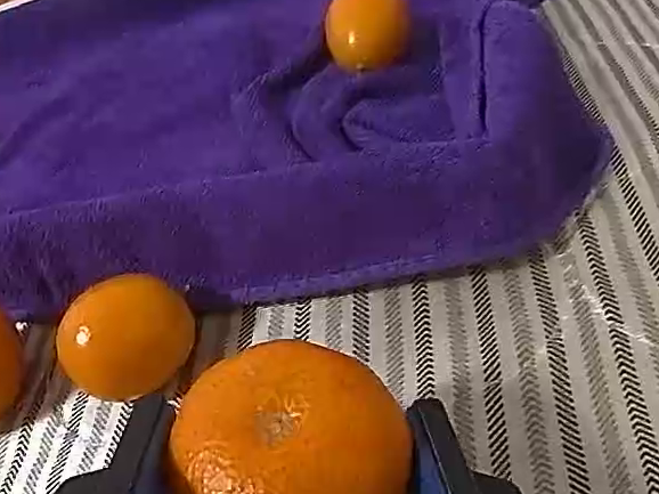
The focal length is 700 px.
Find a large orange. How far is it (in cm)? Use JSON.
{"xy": [290, 448], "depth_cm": 9.8}
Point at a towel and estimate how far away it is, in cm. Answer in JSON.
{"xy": [163, 119], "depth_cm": 28.1}
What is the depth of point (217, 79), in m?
0.290
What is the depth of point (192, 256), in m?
0.187
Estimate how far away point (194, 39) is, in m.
0.329
